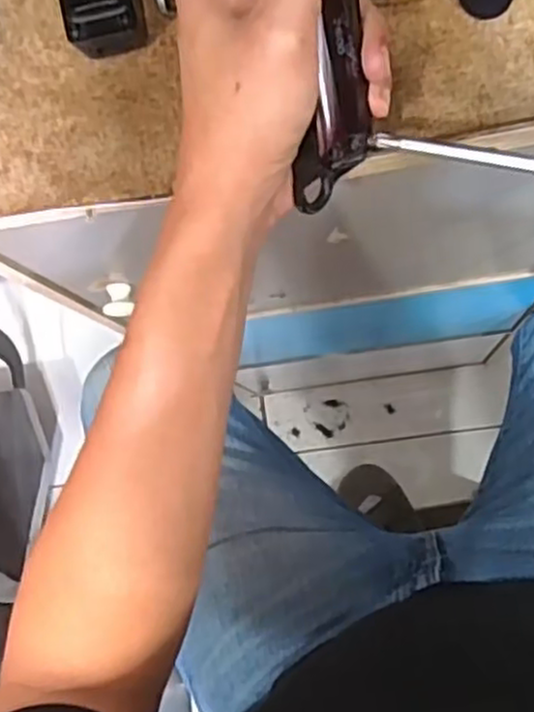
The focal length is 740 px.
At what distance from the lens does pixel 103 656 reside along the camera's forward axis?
0.35 metres

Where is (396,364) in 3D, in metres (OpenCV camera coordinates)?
(0.212, 0.015, 1.195)

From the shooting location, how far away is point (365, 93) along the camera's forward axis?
1.026 ft

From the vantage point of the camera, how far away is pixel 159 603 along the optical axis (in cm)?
36.1

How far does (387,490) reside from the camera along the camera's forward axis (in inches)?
40.77

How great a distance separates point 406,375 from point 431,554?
624 mm

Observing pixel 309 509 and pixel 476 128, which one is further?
pixel 309 509

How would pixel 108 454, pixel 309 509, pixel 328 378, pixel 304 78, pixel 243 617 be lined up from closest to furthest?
1. pixel 304 78
2. pixel 108 454
3. pixel 243 617
4. pixel 309 509
5. pixel 328 378

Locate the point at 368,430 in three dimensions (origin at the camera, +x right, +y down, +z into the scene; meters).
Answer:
(0.168, 0.123, 1.205)

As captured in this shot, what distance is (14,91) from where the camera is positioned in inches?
15.16

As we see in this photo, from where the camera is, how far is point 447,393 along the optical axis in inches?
46.12

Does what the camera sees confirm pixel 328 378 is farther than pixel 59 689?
Yes

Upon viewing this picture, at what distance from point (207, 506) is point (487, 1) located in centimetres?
27.2

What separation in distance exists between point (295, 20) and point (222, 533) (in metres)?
0.44

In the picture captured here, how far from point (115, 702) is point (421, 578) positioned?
0.28 meters

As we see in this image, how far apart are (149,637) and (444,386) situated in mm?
886

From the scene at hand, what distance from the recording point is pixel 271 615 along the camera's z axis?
0.58 metres

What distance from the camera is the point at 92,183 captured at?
0.37 m

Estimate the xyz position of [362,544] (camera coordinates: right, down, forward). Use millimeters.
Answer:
(80, 158, 608)

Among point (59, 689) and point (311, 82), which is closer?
point (311, 82)

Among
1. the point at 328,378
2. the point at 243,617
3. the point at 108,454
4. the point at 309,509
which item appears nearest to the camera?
the point at 108,454

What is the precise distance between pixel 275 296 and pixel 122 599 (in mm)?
306

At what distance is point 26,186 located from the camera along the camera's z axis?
376mm
